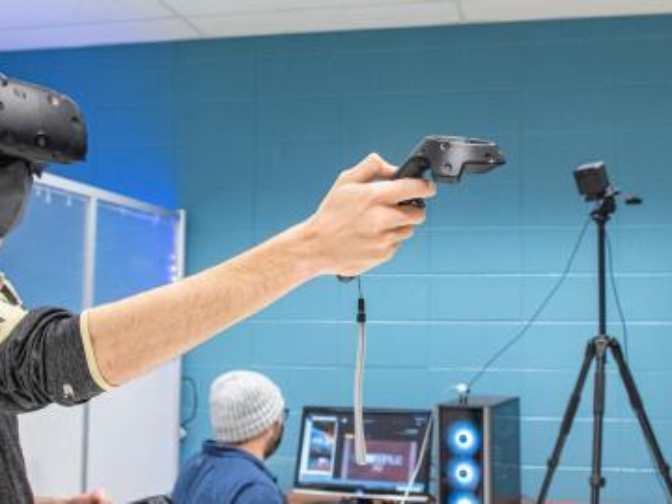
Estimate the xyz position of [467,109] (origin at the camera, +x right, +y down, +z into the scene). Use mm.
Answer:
(561, -608, 3533)

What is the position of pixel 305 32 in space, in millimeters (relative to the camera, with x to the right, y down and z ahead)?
(-133, -967, 3700)

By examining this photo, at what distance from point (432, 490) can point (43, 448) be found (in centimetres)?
127

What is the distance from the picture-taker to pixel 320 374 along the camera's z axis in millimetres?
3605

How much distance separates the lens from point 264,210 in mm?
3716

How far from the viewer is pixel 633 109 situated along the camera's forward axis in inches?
133

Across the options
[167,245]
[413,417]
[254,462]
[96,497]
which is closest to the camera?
[96,497]

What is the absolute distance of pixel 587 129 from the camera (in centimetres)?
342

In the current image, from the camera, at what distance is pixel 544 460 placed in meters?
3.37

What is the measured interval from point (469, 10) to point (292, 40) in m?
0.81

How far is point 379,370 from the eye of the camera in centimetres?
353

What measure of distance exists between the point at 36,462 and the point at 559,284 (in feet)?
6.76

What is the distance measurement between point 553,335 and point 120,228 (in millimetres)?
1770

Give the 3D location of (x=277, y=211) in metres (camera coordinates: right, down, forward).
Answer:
(-0.26, -0.18, 3.70)

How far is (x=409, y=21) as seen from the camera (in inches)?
139

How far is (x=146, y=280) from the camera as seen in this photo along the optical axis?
3443 mm

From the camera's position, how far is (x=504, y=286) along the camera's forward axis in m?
3.45

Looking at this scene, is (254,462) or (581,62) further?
(581,62)

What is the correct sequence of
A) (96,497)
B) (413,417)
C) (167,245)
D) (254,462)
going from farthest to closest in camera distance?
(167,245) > (413,417) > (254,462) > (96,497)

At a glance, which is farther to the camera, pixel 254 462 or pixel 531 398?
pixel 531 398

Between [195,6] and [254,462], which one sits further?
[195,6]

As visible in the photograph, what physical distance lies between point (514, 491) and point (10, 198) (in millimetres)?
2334

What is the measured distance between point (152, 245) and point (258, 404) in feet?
4.59
